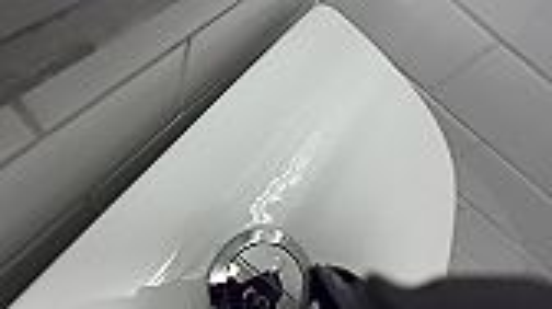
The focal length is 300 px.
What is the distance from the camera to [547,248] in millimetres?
351
